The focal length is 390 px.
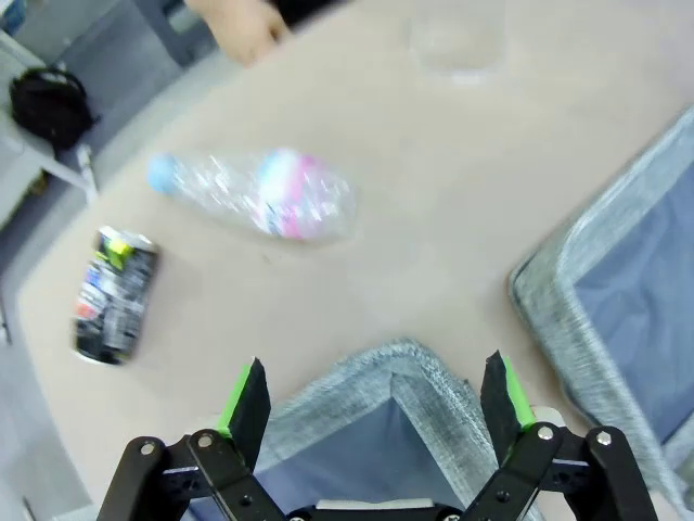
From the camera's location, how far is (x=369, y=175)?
29.5 centimetres

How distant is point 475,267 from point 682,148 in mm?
218

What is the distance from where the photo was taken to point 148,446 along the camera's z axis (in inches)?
3.43

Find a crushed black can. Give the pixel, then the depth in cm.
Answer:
[115, 294], 28.3 cm

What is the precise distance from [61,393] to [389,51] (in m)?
0.474

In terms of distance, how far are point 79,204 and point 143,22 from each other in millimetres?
1036

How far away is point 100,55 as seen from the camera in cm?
162.0

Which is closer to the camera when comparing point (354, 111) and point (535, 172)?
point (535, 172)

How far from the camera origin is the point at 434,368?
19.3cm

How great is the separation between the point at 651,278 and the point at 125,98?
199.0cm

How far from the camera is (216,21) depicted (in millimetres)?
398

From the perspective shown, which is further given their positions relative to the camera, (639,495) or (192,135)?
(192,135)

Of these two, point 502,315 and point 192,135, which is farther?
point 192,135

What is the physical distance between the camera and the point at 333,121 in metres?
0.307

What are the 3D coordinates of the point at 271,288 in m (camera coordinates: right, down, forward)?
(-0.062, 0.017, 0.296)

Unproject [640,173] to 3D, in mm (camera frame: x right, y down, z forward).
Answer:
(162, -52, 175)

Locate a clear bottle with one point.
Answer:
(260, 195)

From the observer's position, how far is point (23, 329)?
0.349m

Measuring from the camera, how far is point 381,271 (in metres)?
0.283
